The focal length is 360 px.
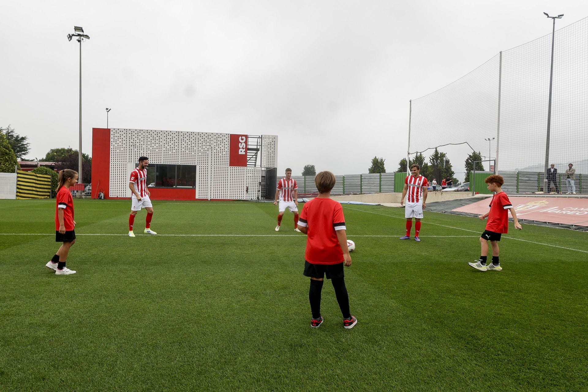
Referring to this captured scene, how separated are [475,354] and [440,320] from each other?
690 mm

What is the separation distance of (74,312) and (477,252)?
6.98m

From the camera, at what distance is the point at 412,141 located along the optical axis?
1094 inches

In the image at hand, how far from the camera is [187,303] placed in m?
3.85

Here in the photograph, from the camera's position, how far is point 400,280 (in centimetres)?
490

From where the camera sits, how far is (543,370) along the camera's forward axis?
2.53 meters

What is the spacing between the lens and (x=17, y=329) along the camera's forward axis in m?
3.07

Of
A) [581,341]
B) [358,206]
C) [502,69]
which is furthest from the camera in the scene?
[358,206]

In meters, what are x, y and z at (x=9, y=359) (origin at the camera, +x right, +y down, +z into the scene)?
(-2.04, 1.17, 2.55)

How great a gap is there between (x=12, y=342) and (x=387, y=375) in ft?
9.50

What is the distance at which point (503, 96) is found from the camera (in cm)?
1900

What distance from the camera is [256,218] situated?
546 inches

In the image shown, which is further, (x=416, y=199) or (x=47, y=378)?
(x=416, y=199)

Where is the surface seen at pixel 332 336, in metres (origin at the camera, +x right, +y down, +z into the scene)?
(0.33, 1.22, 3.08)

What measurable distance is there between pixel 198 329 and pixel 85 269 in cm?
311

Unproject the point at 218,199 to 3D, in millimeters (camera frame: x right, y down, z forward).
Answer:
(-6473, 328, 30562)

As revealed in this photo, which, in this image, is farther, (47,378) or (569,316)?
(569,316)

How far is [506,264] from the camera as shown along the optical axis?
6047 mm

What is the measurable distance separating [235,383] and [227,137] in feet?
97.5

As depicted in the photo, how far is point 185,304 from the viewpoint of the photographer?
3818mm

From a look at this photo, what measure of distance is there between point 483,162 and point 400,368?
2492 centimetres

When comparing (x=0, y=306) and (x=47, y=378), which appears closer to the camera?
(x=47, y=378)

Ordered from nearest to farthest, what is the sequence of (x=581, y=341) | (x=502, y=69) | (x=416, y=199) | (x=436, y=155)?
(x=581, y=341)
(x=416, y=199)
(x=502, y=69)
(x=436, y=155)
